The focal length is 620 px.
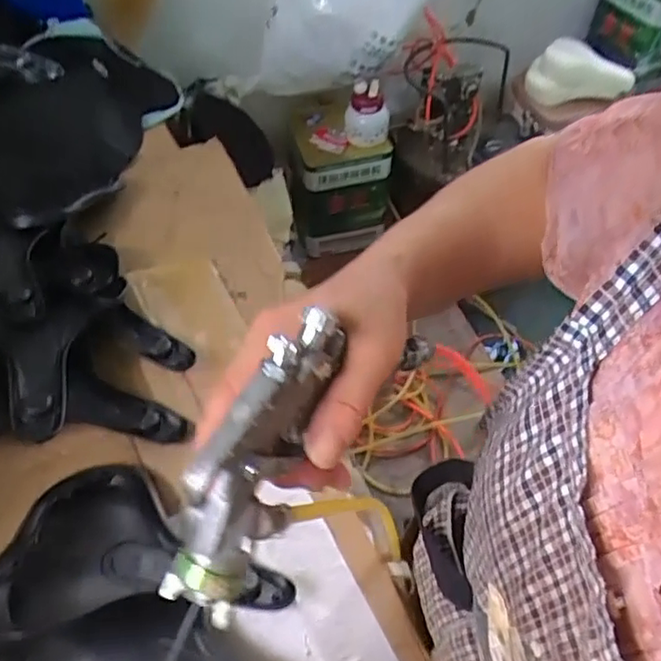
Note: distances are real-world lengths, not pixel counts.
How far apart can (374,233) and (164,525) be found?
4.303 ft

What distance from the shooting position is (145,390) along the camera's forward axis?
65.7cm

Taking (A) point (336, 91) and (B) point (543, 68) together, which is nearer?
(A) point (336, 91)

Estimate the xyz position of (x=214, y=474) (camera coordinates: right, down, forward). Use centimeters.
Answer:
(-4.4, 5.5, 23.6)

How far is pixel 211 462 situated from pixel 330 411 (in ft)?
0.196

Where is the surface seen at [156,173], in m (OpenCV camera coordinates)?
(-0.257, -0.231, 0.913)

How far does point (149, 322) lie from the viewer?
687 mm

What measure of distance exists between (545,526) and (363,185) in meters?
1.401

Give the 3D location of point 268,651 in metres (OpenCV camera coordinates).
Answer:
(-0.052, 0.270, 0.519)

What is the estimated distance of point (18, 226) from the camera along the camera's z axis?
28.25 inches

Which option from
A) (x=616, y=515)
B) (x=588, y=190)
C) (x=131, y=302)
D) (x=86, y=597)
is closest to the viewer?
(x=616, y=515)

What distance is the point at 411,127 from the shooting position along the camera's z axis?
1701mm

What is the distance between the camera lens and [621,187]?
309 mm

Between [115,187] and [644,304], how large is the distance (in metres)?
0.711

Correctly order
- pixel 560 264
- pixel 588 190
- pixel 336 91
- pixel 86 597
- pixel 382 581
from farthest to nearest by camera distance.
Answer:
1. pixel 336 91
2. pixel 382 581
3. pixel 86 597
4. pixel 560 264
5. pixel 588 190

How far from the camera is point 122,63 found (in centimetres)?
97.6

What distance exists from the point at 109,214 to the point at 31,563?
0.474 meters

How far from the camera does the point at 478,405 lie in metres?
1.453

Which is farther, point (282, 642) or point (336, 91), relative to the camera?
point (336, 91)

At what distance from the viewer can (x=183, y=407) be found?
0.650 m

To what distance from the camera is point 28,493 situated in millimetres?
595

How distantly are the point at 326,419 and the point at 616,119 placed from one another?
21.9 cm

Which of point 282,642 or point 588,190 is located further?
point 282,642
